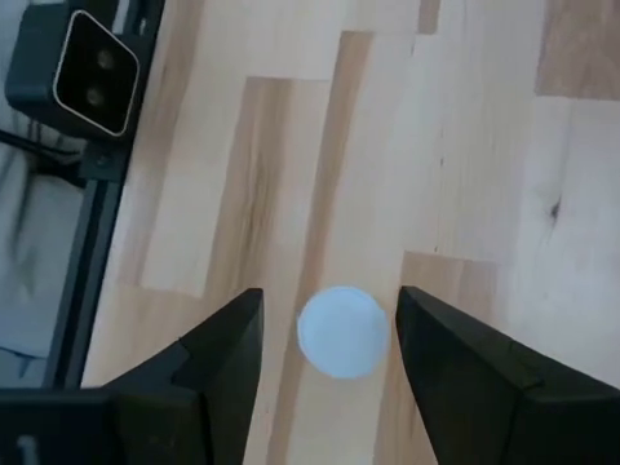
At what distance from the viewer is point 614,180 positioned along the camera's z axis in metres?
0.17

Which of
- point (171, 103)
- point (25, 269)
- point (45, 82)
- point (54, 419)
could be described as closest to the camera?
point (54, 419)

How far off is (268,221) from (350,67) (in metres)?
0.08

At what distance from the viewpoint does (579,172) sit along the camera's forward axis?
17.4 centimetres

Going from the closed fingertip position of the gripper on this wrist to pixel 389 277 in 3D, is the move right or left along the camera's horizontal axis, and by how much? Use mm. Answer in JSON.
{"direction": "right", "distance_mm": 28}

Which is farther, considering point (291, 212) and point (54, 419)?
point (291, 212)

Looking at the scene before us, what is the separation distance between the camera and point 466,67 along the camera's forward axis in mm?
189

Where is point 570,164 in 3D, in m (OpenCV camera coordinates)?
(0.107, -0.028, 0.175)

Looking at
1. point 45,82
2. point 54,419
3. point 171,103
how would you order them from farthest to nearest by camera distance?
point 171,103
point 45,82
point 54,419

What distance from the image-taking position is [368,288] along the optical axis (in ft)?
0.60

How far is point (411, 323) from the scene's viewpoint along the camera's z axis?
9.6 cm

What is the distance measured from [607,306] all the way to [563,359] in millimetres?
27

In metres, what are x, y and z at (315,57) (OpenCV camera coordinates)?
(0.003, -0.084, 0.202)

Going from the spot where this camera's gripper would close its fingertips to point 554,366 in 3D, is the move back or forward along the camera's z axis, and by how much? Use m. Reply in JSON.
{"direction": "back", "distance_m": 0.043}

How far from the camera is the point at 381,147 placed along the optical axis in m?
0.19

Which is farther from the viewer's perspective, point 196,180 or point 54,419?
point 196,180

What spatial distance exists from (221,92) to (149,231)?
7.8cm

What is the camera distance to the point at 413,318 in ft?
0.31

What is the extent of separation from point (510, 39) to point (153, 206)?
18.2cm

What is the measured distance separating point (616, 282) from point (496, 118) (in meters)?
0.08

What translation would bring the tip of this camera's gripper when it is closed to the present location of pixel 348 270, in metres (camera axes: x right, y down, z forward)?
(0.010, -0.002, 0.075)

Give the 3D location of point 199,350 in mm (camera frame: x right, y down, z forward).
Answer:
(-19, 20, 70)

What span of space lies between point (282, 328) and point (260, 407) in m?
0.04

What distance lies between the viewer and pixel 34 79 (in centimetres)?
16.2

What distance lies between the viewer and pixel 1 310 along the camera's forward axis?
1.375 ft

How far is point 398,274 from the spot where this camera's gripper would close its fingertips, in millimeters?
78

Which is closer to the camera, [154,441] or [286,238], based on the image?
[154,441]
